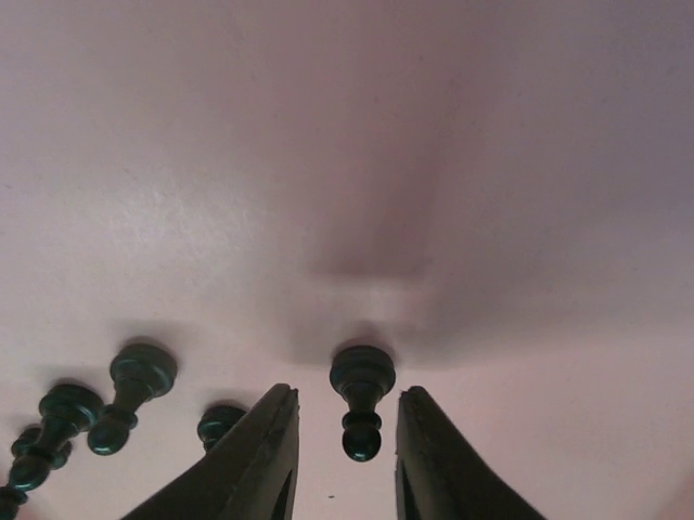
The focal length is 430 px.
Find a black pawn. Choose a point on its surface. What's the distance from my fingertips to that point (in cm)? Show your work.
Where the fingertips would meet: pixel (352, 409), depth ≈ 9.5 cm
Black pawn: pixel (362, 373), depth ≈ 9.7 cm
Ahead = object depth - fingertip depth = 9.7 - 9.5 = 0.2 cm
Right of the fingertips ≈ 0.2 cm
Down from the fingertips ≈ -0.8 cm
Straight-line distance = sqrt(ahead^2 + right^2 + down^2) = sqrt(0.2^2 + 0.2^2 + (-0.8)^2) = 0.8 cm
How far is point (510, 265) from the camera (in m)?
0.086
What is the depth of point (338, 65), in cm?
6.7
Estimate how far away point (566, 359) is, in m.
0.100
